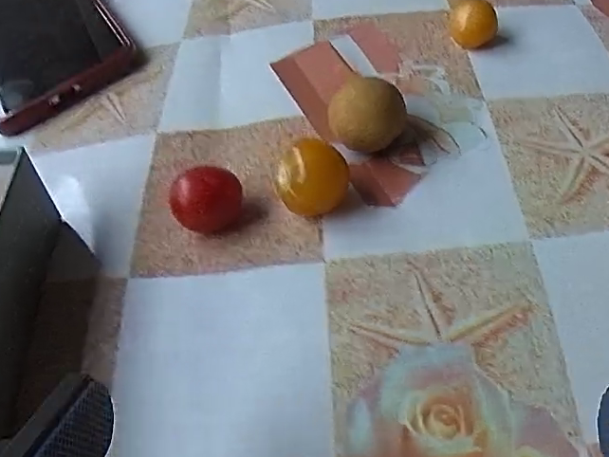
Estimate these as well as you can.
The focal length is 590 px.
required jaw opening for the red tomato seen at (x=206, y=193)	2.3 centimetres.
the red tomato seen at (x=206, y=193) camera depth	17.2 centimetres.
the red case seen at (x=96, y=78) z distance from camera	23.6 centimetres.
